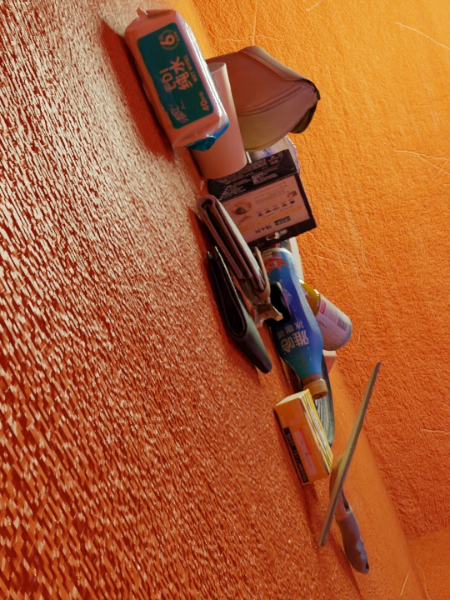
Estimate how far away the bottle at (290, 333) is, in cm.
104.7
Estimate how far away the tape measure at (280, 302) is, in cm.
99.7
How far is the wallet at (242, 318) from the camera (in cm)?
73.9
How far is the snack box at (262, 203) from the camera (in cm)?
100.4
